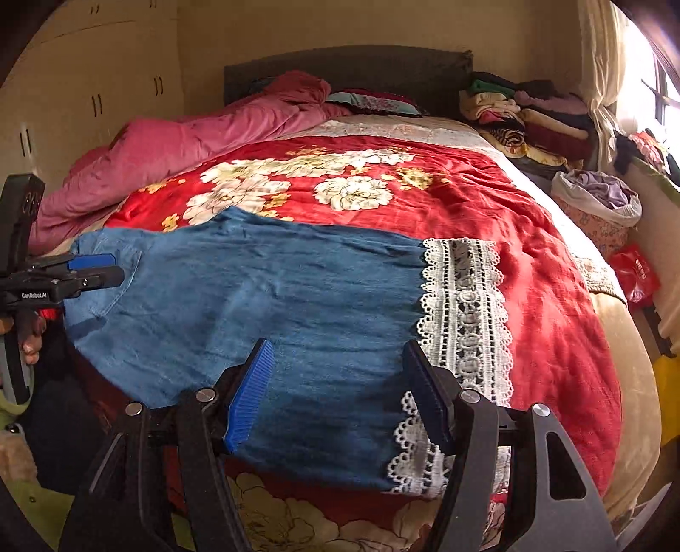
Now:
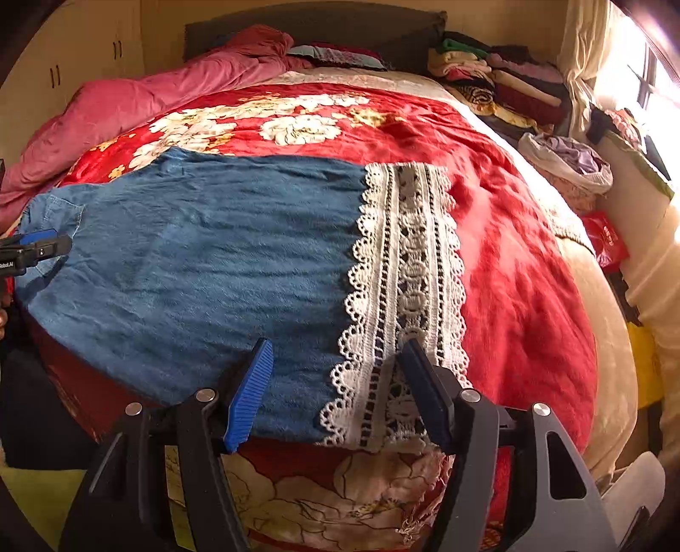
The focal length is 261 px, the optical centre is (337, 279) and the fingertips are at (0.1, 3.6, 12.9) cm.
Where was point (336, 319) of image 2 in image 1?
[402, 385]
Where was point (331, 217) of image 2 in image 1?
[396, 295]
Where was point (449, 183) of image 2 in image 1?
[497, 257]
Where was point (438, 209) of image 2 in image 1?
[489, 285]
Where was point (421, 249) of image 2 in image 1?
[476, 323]
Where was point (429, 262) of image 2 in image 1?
[483, 334]
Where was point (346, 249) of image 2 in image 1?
[411, 326]
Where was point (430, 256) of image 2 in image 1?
[483, 329]
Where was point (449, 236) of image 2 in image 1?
[499, 310]
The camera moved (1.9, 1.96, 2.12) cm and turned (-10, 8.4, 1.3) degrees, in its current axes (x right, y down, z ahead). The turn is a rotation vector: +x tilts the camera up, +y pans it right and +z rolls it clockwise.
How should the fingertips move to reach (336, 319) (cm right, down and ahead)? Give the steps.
Same point in image 1: (402, 385)
Lens distortion: too large to triangulate
Estimated depth ≈ 12.7 cm
Right of the camera = (x − centre x) × depth ÷ focal length = (336 − 337) × 12.7 ÷ 261 = 0.0 cm
Down from the camera = (y − centre y) × depth ÷ focal length = (319 − 279) × 12.7 ÷ 261 = 1.9 cm
From the fingertips = (right, down, depth) − fingertips = (0.0, 1.9, 12.7) − (0.1, 3.6, 12.9) = (-0.1, -1.7, -0.2) cm
If I closed now, would that point be between the fingertips? maybe
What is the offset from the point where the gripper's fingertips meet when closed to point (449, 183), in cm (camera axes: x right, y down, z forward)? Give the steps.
Same point in image 1: (497, 257)
Lens distortion: too large to triangulate
Estimated depth ≈ 17.9 cm
Right of the camera ≈ 8.7 cm
Down from the camera ≈ -7.4 cm
From the fingertips = (right, down, depth) − fingertips = (8.7, -7.4, 17.9) − (0.1, 3.6, 12.9) = (8.6, -11.0, 5.0) cm
If I closed now, would that point be between the fingertips? no
